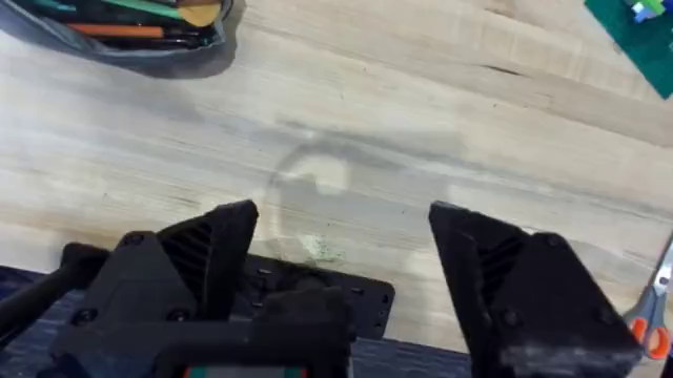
- Estimate how far from the lens the surface at (652, 234) is. Measure in cm.
- 49.1 centimetres.
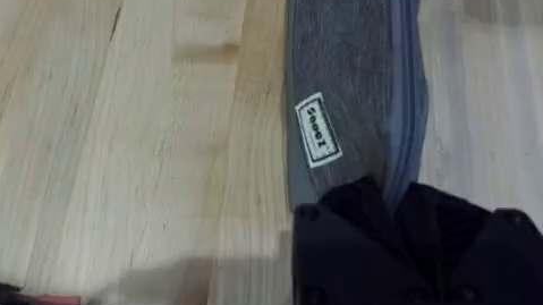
- Estimate how far from the lens the surface at (497, 115) is. Measure in cm.
- 27.7 centimetres.
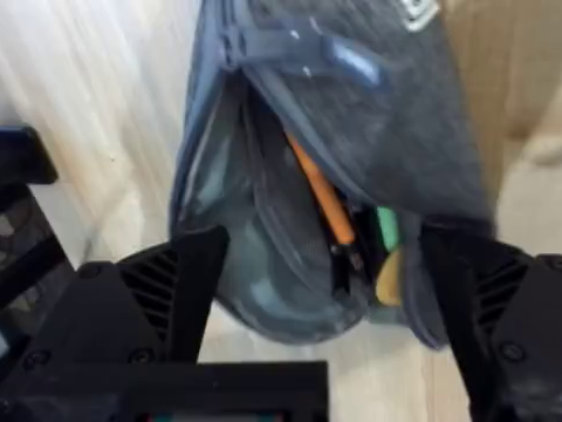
- Estimate how far from the lens the surface at (303, 82) is. Measure in cm.
- 17.6 centimetres.
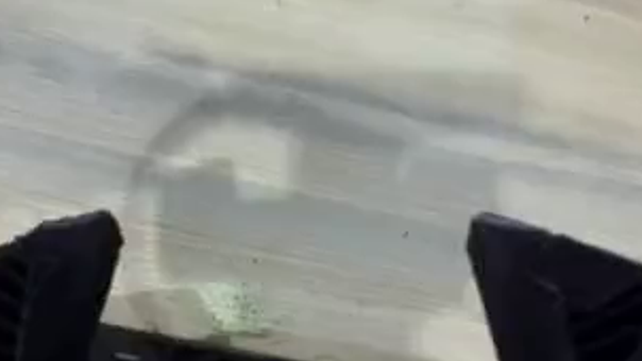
- Estimate how far from the lens the surface at (421, 181) is. Measure in cm.
- 45.5 centimetres.
